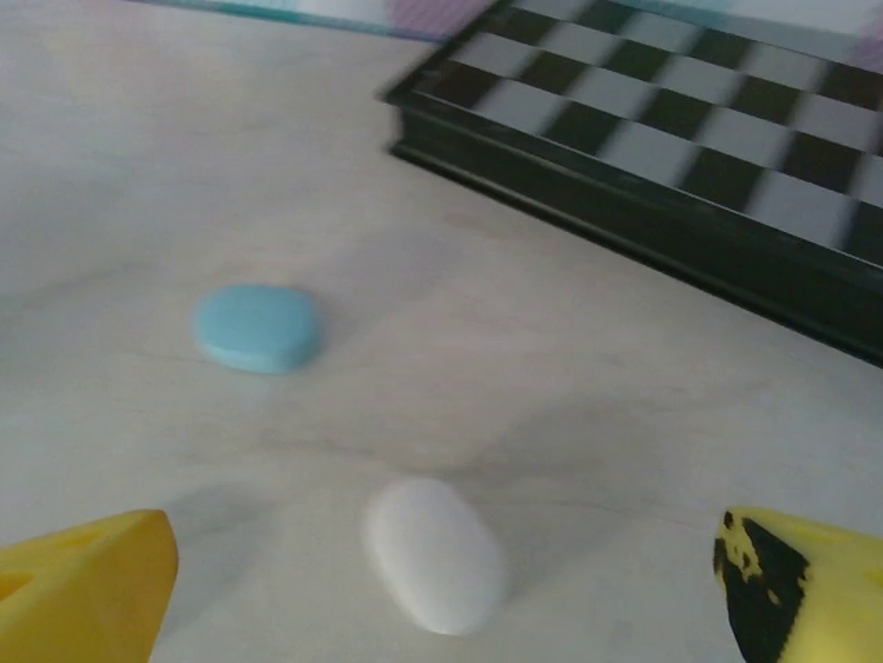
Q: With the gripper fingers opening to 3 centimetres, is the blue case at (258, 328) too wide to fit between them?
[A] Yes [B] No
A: [A] Yes
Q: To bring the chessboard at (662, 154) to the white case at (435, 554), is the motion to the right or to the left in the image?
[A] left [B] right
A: [A] left
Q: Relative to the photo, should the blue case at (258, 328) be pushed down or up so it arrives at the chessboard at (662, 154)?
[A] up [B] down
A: [A] up
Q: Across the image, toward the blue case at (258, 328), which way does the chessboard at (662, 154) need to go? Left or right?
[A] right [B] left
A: [B] left
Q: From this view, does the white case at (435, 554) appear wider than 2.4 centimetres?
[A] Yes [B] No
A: [A] Yes
